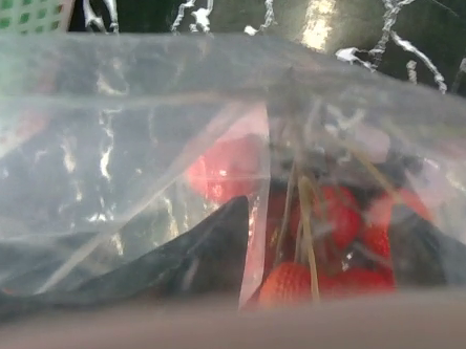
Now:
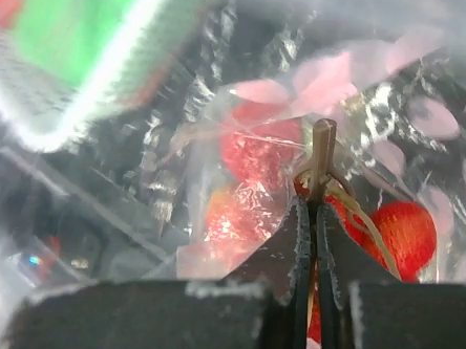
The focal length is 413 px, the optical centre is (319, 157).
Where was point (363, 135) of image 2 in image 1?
[329, 123]
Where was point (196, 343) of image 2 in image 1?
on the gripper
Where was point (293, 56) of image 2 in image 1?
[208, 27]
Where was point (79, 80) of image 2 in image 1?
out of view
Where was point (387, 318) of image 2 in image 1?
on the gripper
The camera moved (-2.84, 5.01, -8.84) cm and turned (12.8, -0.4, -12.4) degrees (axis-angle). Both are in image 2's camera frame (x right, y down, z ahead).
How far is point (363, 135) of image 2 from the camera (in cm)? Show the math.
Match in image 1: (329, 123)
Lens distortion: small
With the camera's turn undone = (329, 123) rotated by (-12.8, 0.4, 12.4) degrees = (329, 218)
Parallax in y = 218 - 135 = 83 px
Pixels from centre = 218 - 157 = 61 px
Depth = (focal length * move down - pixels from centre * move ahead) / parallax = (413 * 5.01 - 61 * (-8.84)) / 83 = (2069.13 - (-539.24)) / 83 = 2608.37 / 83 = 31.4 cm
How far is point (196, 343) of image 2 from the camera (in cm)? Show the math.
Match in image 1: it moves with the camera, so can't triangulate
Depth: about 3.1 cm
